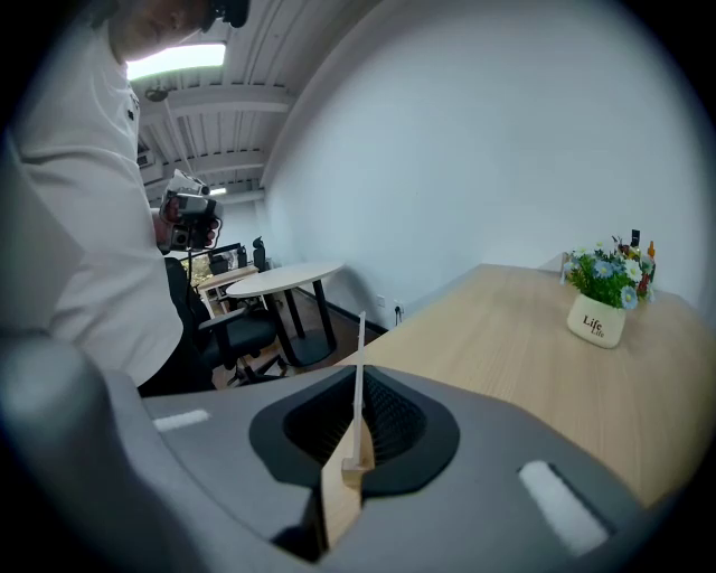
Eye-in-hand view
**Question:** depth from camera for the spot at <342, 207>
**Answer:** 56.8 inches.

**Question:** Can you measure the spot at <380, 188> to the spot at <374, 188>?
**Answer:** 2.6 inches.

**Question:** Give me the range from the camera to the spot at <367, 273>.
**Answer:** 57.8 inches.

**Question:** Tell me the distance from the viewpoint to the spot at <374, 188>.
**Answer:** 43.5 inches.

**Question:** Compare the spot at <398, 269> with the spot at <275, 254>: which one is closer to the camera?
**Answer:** The spot at <398, 269>.

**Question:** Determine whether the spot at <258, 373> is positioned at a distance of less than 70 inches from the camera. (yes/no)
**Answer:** Yes.

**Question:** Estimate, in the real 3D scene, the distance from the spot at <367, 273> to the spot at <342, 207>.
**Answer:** 25.2 inches.

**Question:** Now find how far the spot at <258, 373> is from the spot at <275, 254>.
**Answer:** 153.5 inches.

